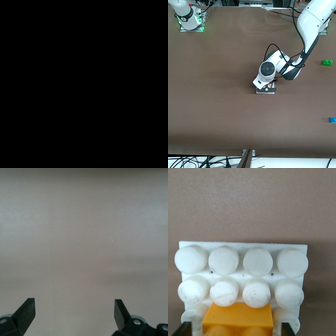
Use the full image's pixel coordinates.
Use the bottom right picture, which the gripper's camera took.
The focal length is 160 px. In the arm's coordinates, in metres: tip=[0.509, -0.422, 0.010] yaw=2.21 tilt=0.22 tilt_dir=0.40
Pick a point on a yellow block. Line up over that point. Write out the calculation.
Yellow block: pixel (237, 330)
Going straight down, the gripper lands at: (237, 326)
Gap right in the picture ≈ 0.003 m
Gap up in the picture ≈ 0.014 m (as if seen from straight overhead; perspective puts the point's pixel below the landing spot)
Picture right, in the arm's axes = (cos(yaw), sin(yaw)) = (cos(2.21), sin(2.21)) = (-0.597, 0.803)
Picture up, in the arm's axes = (-sin(yaw), cos(yaw)) = (-0.803, -0.597)
Move = gap right × picture right + gap up × picture up = 0.003 × (-0.597, 0.803) + 0.014 × (-0.803, -0.597) = (-0.013, -0.006) m
Target = tip + move = (0.509, -0.422) + (-0.013, -0.006) = (0.496, -0.428) m
Distance to move = √((-0.013)² + (-0.006)²) = 0.014 m
Lined up to begin with (within 0.02 m)? 0.014 < 0.02, so yes
